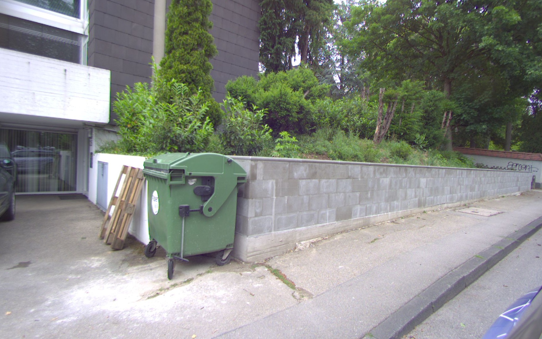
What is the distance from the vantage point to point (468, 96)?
57.2ft

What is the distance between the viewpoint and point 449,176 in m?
8.81

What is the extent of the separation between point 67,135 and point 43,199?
2.44 meters

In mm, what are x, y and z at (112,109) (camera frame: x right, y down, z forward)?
(-3910, -1413, 7313)

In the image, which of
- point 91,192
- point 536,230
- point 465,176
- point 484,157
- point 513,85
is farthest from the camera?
point 484,157

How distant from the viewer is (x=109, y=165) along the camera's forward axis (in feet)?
21.6

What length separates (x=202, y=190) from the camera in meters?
3.51

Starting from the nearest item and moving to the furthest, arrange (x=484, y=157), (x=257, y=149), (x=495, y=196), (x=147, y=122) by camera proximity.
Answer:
(x=147, y=122) < (x=257, y=149) < (x=495, y=196) < (x=484, y=157)

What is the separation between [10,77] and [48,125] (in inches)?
118

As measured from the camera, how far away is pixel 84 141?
949 centimetres

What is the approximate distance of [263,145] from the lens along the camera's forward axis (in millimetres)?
6121

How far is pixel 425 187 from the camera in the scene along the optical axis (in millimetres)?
7791

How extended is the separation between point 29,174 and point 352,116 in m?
11.2

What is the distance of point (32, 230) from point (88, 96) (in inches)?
140

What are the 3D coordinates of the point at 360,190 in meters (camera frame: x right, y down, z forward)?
(1.76, 0.40, 5.77)

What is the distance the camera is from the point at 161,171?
11.6 ft

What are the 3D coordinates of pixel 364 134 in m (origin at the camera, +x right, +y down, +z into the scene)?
(3.94, -1.43, 12.32)

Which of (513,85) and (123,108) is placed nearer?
(123,108)

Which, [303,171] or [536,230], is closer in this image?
[303,171]

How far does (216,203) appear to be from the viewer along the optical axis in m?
3.61

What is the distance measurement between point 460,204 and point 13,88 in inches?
489

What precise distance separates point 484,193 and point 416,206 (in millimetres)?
5915

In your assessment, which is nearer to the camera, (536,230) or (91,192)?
(536,230)
